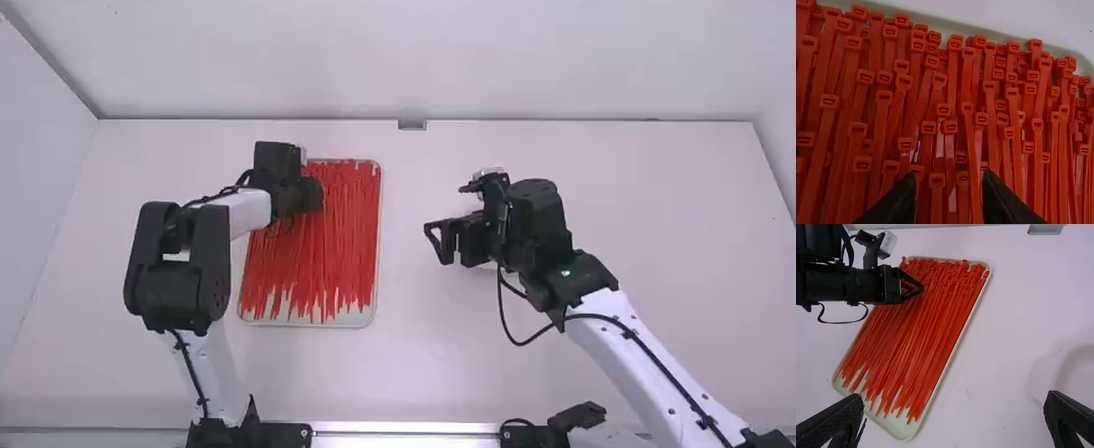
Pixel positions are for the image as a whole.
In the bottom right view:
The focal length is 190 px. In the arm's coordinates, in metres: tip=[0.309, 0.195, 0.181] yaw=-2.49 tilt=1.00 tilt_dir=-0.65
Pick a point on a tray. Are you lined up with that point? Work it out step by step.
Tray: pixel (901, 433)
Going straight down, the gripper lands at: (1013, 423)
Offset right in the image: about -0.186 m
Offset up in the image: about -0.013 m
Image right, in the arm's axes = (cos(yaw), sin(yaw)) = (cos(-2.49), sin(-2.49)) = (-0.795, -0.606)
Image up, in the arm's axes = (-sin(yaw), cos(yaw)) = (0.606, -0.795)
Move = offset right * image right + offset up * image up = -0.186 * (-0.795, -0.606) + (-0.013) * (0.606, -0.795) = (0.140, 0.123) m
New position = tip + move = (0.309, 0.195) + (0.140, 0.123) = (0.449, 0.318) m
Distance to move = sqrt(0.140^2 + 0.123^2) = 0.186 m
Lined up (within 0.02 m)? 0.186 >= 0.02, so no
